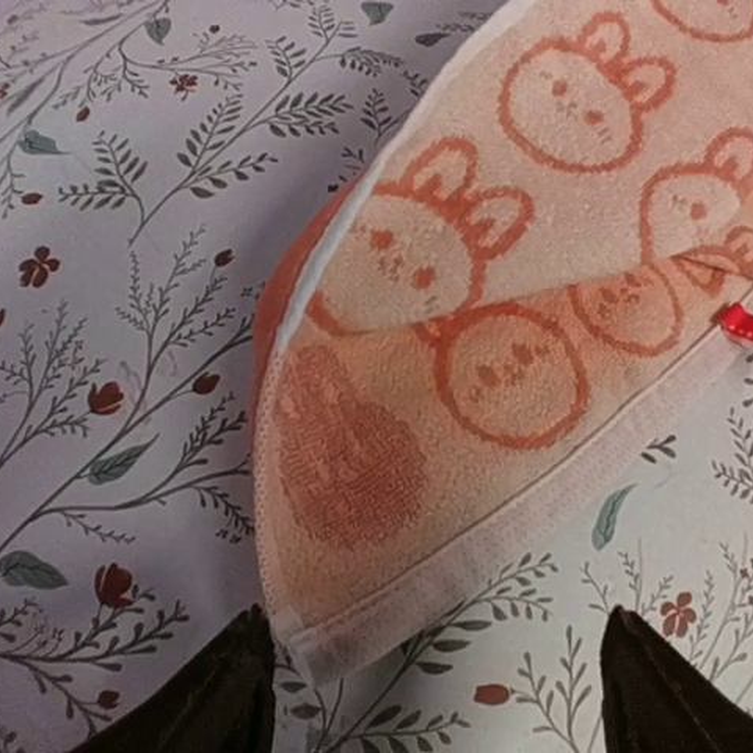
Query: For a narrow frame that holds only half the photo, left or right, which half should go in so the part of the towel at 617,171 is excluded?
Result: left
Query: Suppose the picture is rotated 270 degrees clockwise. Is the towel at 617,171 then in the bottom or top half?
Result: top
